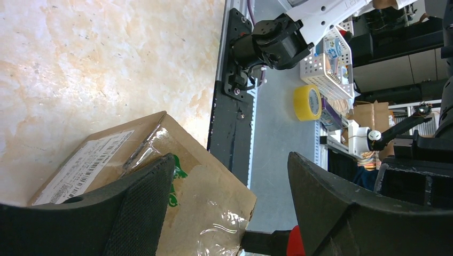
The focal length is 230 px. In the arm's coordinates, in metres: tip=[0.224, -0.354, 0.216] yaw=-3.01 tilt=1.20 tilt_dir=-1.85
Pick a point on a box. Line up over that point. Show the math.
Box: at (211, 201)
Spot straight below the gripper: (197, 158)
Offset right in the image ≈ 0.015 m
Offset up in the image ≈ -0.032 m
Image right, in the arm's axes = (cos(yaw), sin(yaw)) = (cos(-3.01), sin(-3.01)) = (-0.991, -0.131)
Image up, in the arm's axes = (-sin(yaw), cos(yaw)) = (0.131, -0.991)
Move = offset right × image right + offset up × image up = 0.015 × (-0.991, -0.131) + (-0.032) × (0.131, -0.991) = (-0.019, 0.030) m
New position = tip + move = (0.224, -0.354) + (-0.019, 0.030) = (0.205, -0.324) m
Length of the move = √((-0.019)² + 0.030²) = 0.036 m
Lined up to begin with (within 0.02 m)? 0.036 ≥ 0.02, so no
